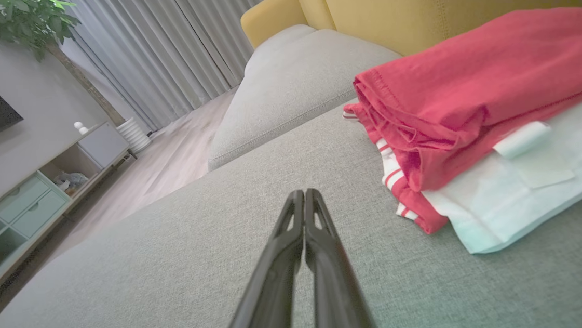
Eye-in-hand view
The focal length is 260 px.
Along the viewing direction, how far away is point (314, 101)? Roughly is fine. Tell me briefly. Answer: Close to 0.58 metres.
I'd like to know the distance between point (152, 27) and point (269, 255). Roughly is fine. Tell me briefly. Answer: approx 3.92 metres
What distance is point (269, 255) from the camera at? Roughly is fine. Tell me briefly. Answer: Estimated at 0.07 metres.
